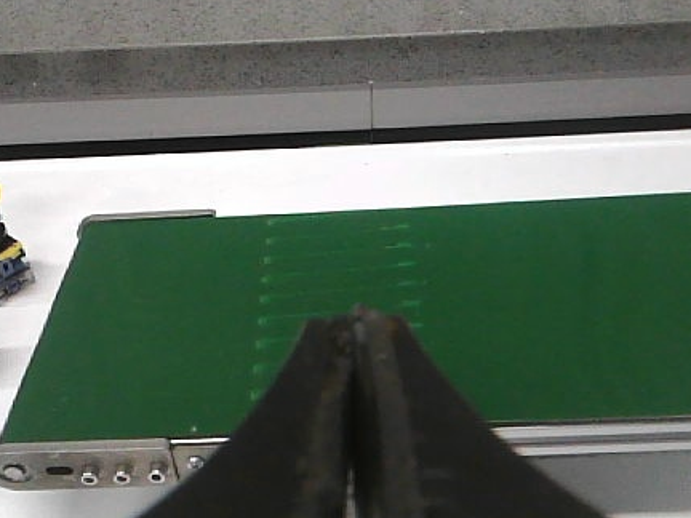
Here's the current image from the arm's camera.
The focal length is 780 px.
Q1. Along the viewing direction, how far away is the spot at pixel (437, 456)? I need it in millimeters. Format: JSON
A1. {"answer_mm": 79}

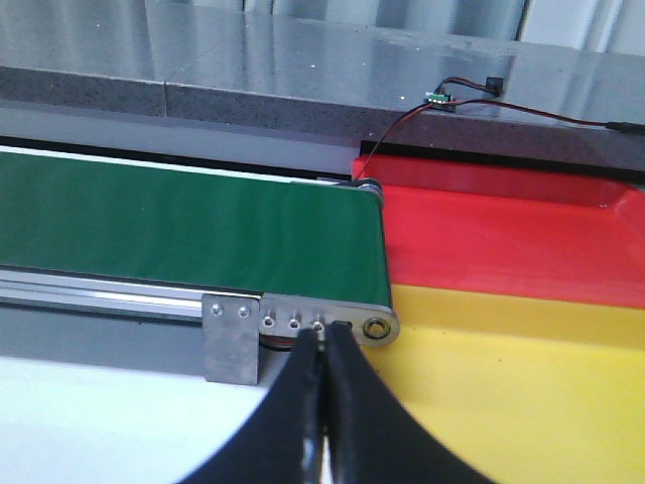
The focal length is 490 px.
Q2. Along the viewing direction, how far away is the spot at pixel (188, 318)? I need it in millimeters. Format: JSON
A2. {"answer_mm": 299}

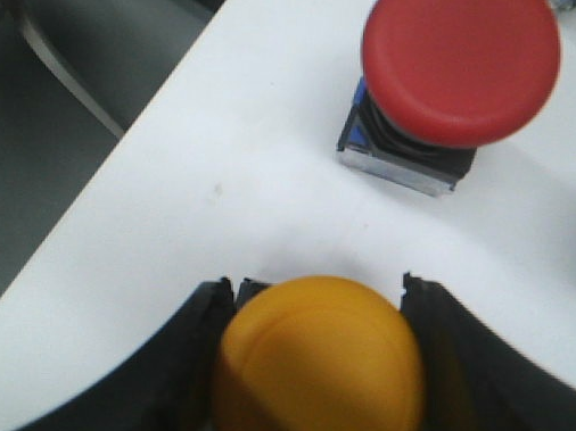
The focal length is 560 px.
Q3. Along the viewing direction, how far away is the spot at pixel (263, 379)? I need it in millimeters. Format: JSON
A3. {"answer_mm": 98}

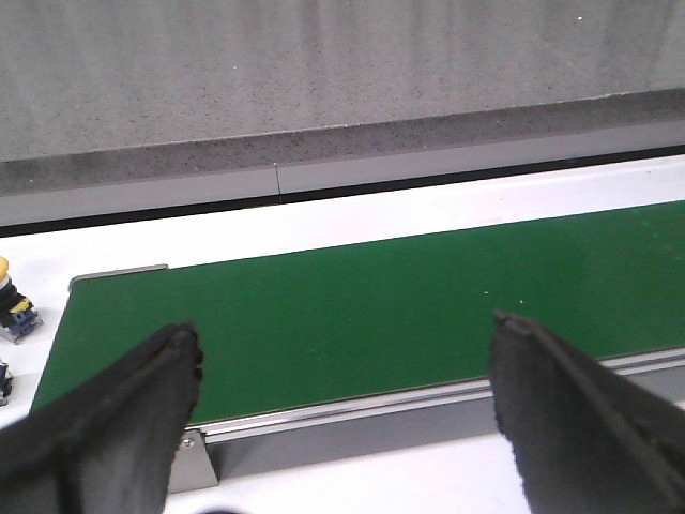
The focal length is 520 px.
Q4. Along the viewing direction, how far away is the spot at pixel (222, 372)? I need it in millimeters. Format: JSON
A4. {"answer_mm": 355}

